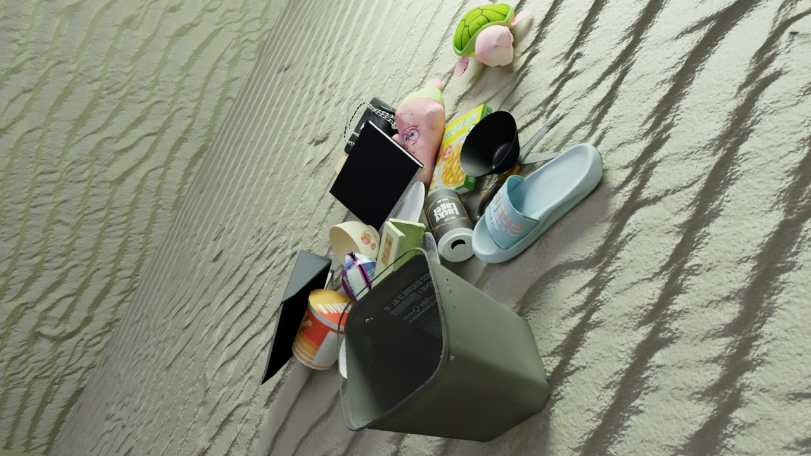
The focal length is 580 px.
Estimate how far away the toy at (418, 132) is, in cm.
120.7
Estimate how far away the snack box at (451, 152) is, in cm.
110.2
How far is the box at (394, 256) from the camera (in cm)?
102.6
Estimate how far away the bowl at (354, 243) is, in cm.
122.8
